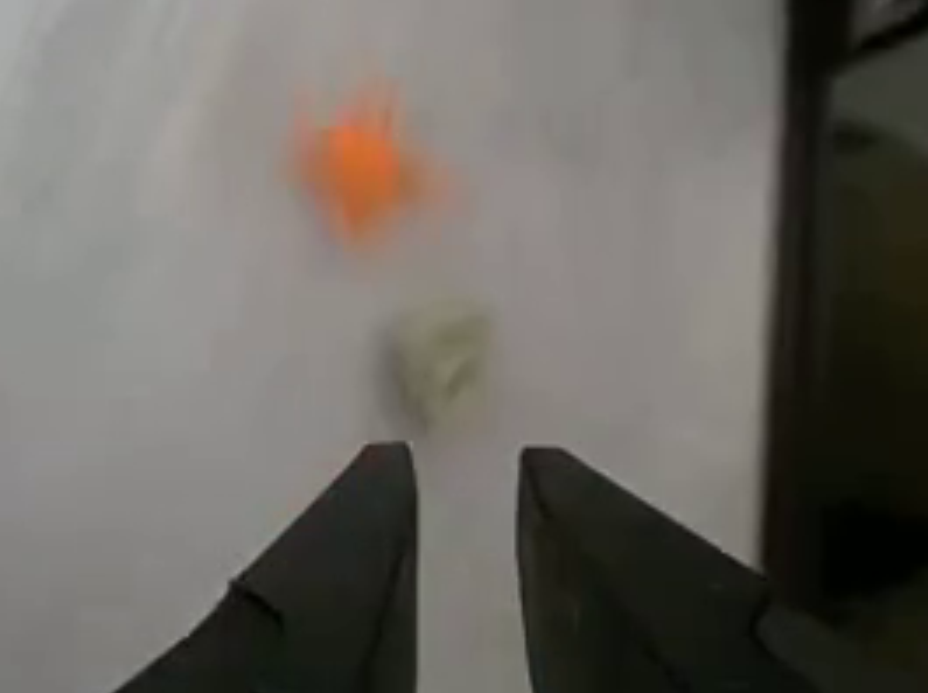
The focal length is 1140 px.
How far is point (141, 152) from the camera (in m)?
0.19
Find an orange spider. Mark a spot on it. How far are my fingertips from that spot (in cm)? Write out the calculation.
Where the fingertips would meet: at (472, 495), depth ≈ 11.0 cm
Orange spider: at (362, 169), depth ≈ 21.0 cm
Ahead = object depth - fingertip depth = 21.0 - 11.0 = 10.0 cm
Right of the fingertips ≈ -1.1 cm
Down from the fingertips ≈ -4.3 cm
Total distance = √(ahead² + right² + down²) = √(10.0² + (-1.1)² + (-4.3)²) = 10.9 cm
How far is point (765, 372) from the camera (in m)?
0.26
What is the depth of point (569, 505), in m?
0.09
